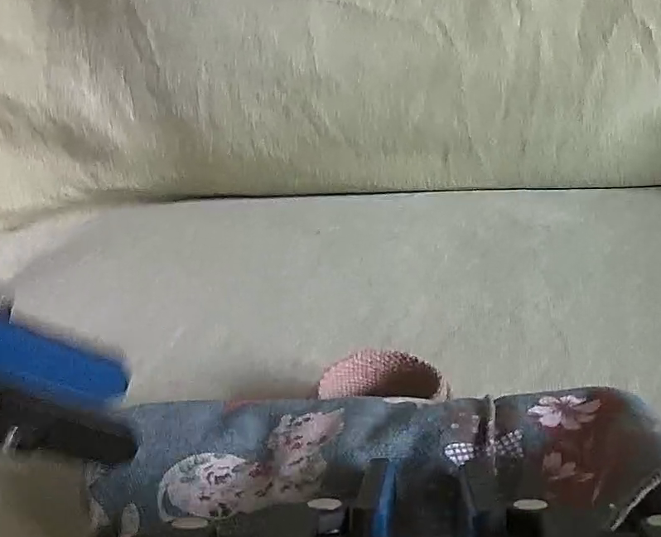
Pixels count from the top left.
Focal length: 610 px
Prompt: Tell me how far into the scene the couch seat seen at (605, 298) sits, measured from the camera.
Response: roughly 0.322 m

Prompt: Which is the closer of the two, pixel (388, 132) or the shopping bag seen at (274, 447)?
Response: the shopping bag seen at (274, 447)

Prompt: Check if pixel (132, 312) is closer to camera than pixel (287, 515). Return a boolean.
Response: false

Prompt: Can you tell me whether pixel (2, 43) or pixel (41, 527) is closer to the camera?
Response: pixel (41, 527)

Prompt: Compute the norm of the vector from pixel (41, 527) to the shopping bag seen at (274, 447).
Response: roughly 0.167 m

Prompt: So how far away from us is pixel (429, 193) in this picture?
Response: roughly 0.544 m

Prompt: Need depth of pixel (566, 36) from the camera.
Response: roughly 0.458 m

